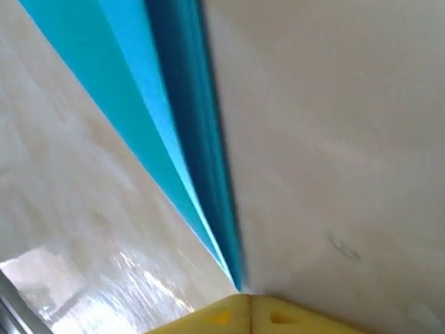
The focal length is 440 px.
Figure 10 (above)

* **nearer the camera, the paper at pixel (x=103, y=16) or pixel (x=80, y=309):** paper at pixel (x=103, y=16)
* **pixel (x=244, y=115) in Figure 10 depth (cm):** 8.0
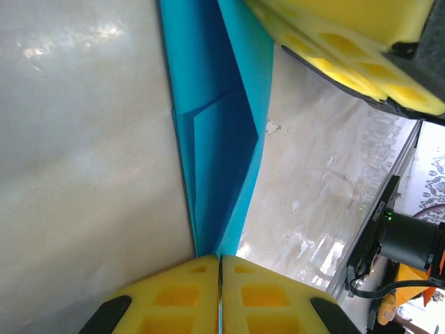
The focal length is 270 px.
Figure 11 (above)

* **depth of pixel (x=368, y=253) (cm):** 34.0
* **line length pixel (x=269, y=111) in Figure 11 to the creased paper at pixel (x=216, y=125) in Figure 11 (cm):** 3.1
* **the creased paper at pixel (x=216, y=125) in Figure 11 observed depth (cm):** 7.9
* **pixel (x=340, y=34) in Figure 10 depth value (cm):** 6.1
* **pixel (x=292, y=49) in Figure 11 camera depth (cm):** 8.6
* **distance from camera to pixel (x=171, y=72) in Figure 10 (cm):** 8.7
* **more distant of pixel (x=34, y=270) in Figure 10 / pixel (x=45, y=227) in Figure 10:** pixel (x=34, y=270) in Figure 10
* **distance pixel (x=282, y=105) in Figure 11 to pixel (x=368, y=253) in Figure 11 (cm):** 31.1
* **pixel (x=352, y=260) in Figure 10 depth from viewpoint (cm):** 7.3
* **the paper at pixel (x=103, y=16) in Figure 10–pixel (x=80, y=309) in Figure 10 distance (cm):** 12.0
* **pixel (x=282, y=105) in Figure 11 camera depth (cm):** 10.9
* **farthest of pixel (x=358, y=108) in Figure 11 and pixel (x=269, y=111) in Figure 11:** pixel (x=358, y=108) in Figure 11
